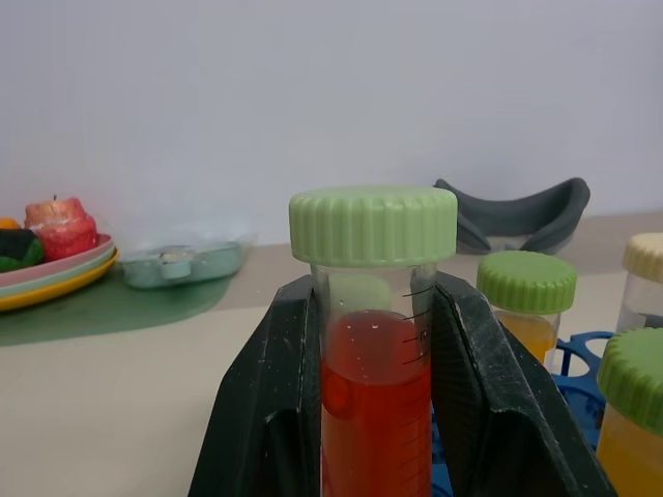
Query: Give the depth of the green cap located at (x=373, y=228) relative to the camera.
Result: 7.0 centimeters
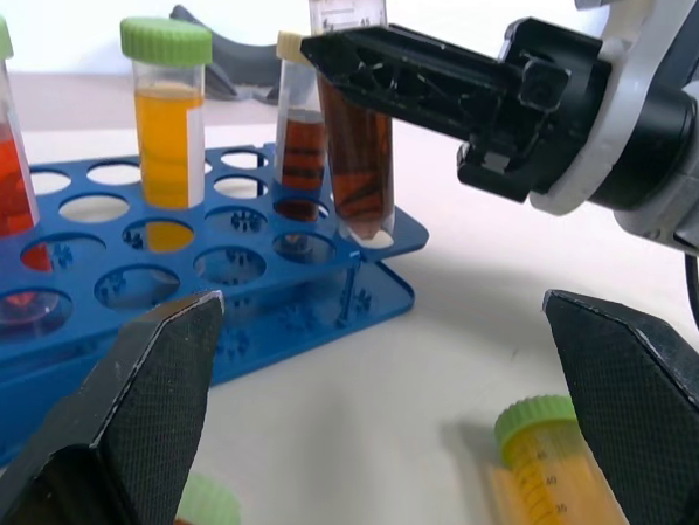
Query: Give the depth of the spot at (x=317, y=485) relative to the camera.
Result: 15.3 centimeters
